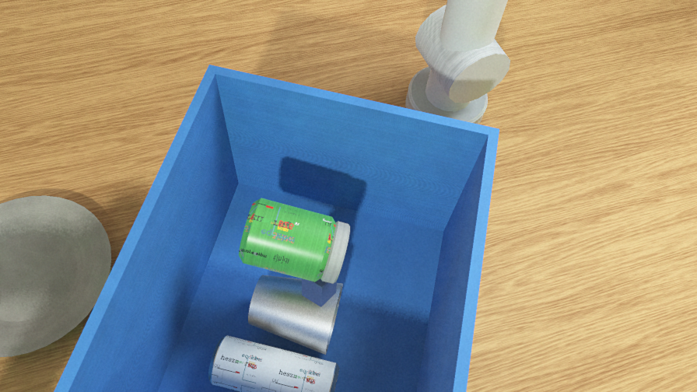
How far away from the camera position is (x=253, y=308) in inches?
24.50

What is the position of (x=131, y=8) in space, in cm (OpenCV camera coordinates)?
(-34.7, -30.1, 91.9)

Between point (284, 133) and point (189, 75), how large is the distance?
29.4 cm

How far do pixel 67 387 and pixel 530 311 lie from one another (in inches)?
20.37

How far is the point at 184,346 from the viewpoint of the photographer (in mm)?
660

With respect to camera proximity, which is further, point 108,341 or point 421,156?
point 421,156

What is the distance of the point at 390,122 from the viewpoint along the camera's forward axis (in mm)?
583

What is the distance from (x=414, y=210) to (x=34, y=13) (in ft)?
2.215

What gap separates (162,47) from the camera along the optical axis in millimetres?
882

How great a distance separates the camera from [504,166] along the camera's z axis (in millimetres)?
812

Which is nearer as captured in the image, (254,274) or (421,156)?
(421,156)

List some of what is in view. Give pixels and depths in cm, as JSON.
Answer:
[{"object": "cup", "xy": [292, 312], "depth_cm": 61.4}, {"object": "can", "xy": [268, 369], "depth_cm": 60.1}, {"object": "jar", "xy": [294, 241], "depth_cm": 54.6}]

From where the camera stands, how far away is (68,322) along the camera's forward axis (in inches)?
25.76

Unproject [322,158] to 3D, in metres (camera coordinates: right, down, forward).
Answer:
(-0.030, -0.044, 0.669)

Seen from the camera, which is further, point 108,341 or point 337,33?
point 337,33

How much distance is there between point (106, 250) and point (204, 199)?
0.159 metres

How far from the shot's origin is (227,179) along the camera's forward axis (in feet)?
2.340

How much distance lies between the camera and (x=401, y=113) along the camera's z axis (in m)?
0.570
